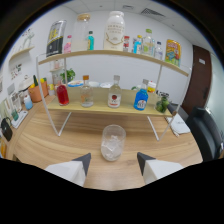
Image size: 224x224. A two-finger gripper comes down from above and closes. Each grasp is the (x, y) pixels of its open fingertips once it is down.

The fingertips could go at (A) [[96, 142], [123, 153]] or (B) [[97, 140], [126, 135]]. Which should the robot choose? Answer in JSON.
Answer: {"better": "B", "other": "slips"}

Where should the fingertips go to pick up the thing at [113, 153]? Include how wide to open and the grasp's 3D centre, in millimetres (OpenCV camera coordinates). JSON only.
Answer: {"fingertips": [[99, 137], [128, 141]], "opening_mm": 83, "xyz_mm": [4, 77, 238]}

